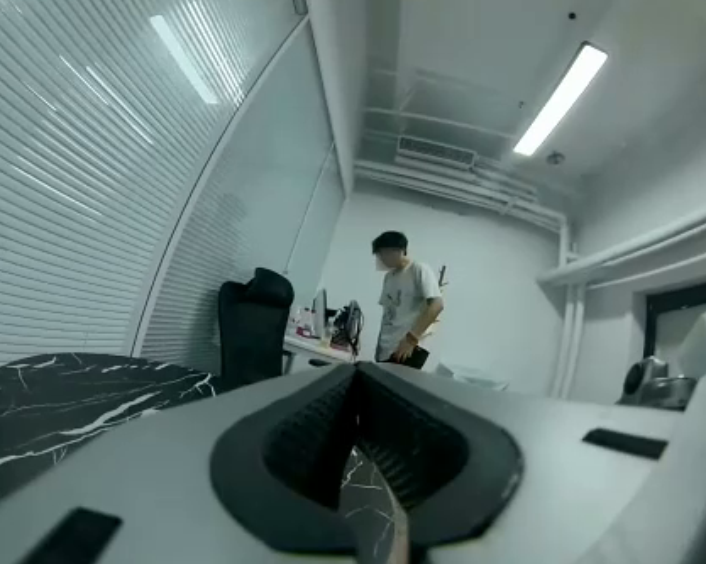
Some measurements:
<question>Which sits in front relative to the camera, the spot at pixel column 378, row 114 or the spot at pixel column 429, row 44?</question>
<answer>The spot at pixel column 429, row 44</answer>
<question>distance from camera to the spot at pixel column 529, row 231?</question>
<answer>3.02 m</answer>
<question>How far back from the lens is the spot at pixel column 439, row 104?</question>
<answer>2.21 m</answer>
